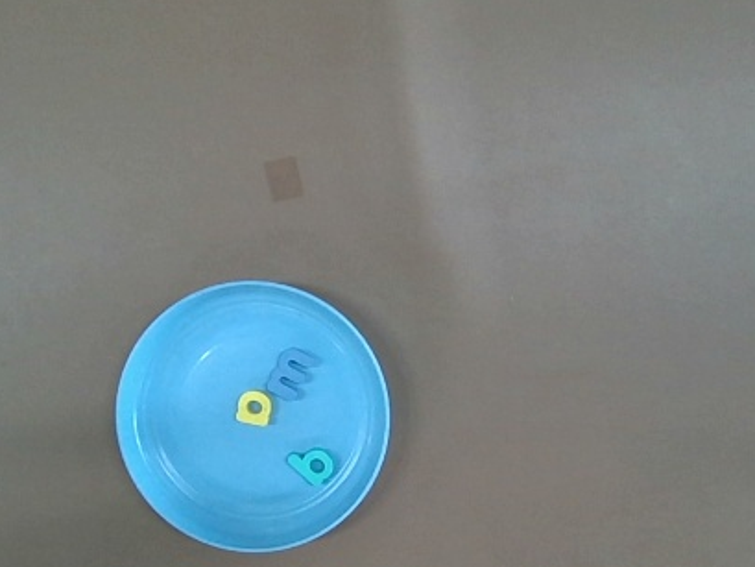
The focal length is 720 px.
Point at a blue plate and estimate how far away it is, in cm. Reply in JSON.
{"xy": [244, 484], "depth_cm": 54.0}
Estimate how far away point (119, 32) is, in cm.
51.6
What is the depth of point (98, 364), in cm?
53.7
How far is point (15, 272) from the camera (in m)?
0.531
